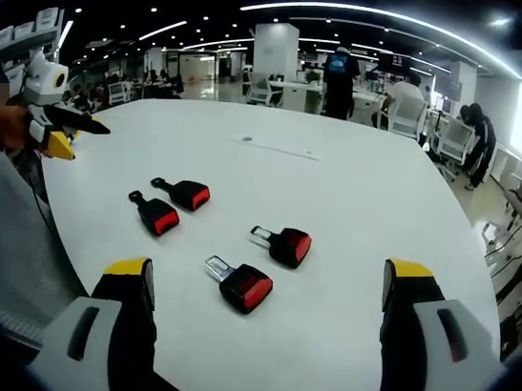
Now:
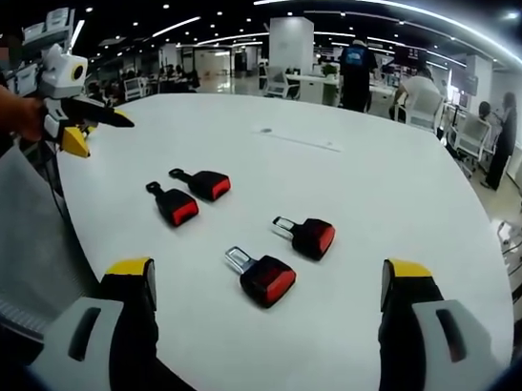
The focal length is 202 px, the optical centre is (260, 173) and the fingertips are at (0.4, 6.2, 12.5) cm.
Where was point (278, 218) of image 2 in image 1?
[256, 228]
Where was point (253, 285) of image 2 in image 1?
[232, 293]
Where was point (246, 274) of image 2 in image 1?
[225, 282]
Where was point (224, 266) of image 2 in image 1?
[204, 274]
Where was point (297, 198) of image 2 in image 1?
[276, 206]
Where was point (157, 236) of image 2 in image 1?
[140, 245]
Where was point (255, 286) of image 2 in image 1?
[234, 293]
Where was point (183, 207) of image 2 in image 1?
[164, 217]
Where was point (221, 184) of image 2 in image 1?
[201, 194]
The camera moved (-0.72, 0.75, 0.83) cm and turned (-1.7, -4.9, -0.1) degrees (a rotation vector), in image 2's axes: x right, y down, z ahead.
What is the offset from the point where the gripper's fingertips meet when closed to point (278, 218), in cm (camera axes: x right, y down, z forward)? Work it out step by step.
Same point in image 1: (256, 228)
Lens distortion: small
Corrected for the turn = (256, 228) rotated by (1.7, 4.9, 0.1) degrees = (273, 222)
Shift in x = 273 − 278 = -5 px, too small to triangulate
Depth by eye ≈ 30.3 cm
Right of the camera ≈ 2.8 cm
Down from the camera ≈ 6.9 cm
Offset = (right, down, depth) − fingertips = (2.8, 6.9, 30.3) − (0.4, 6.2, 12.5) = (2.4, 0.7, 17.8) cm
Between the fingers? no
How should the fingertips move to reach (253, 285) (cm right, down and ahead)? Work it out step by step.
Same point in image 1: (232, 293)
Lens distortion: too large to triangulate
Depth by eye ≈ 19.1 cm
Right of the camera ≈ -0.7 cm
Down from the camera ≈ 11.9 cm
Offset = (right, down, depth) − fingertips = (-0.7, 11.9, 19.1) − (0.4, 6.2, 12.5) = (-1.1, 5.7, 6.6) cm
Between the fingers? no
